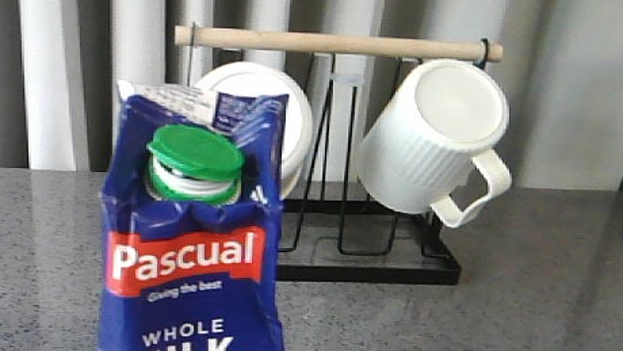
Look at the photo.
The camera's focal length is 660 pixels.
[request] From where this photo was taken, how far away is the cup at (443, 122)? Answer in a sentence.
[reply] The camera is separated from the cup at (443, 122) by 0.44 meters.
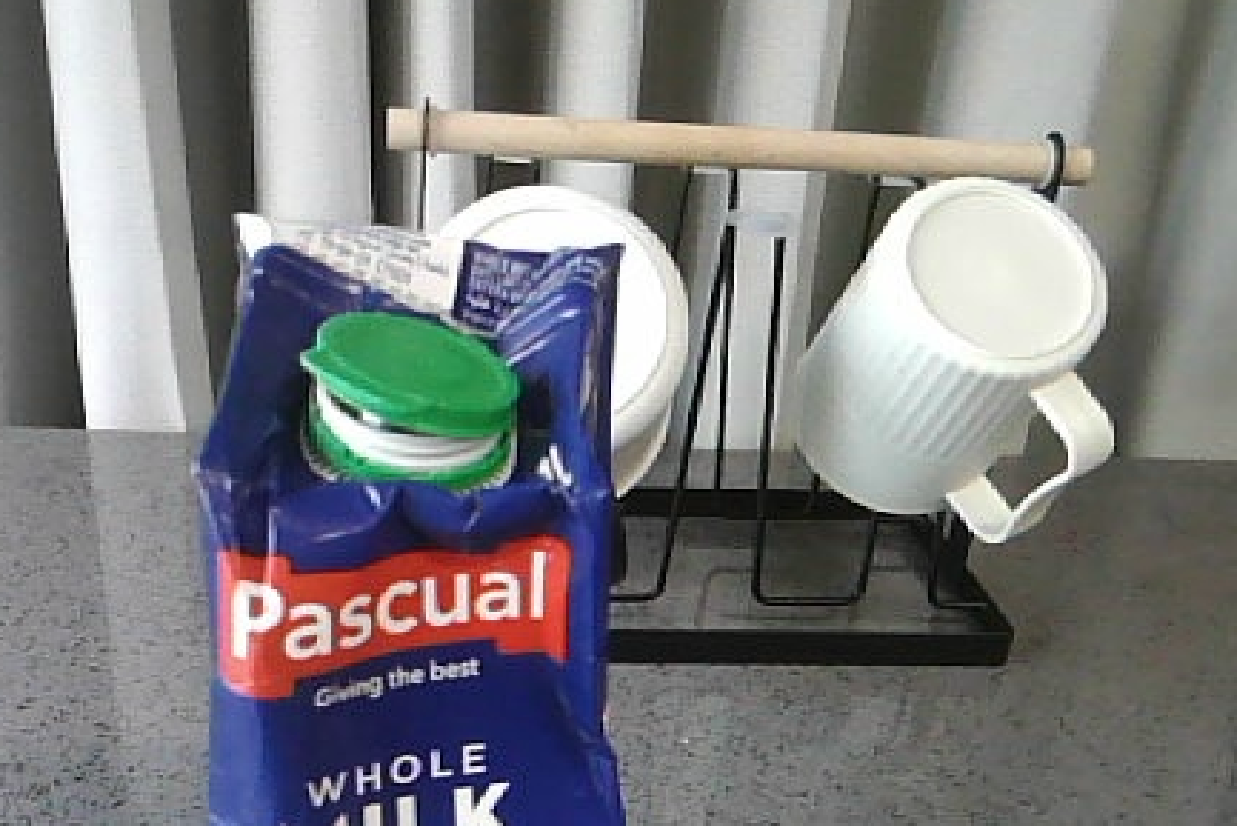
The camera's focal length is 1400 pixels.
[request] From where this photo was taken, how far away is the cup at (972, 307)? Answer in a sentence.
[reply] The camera is separated from the cup at (972, 307) by 0.43 meters.
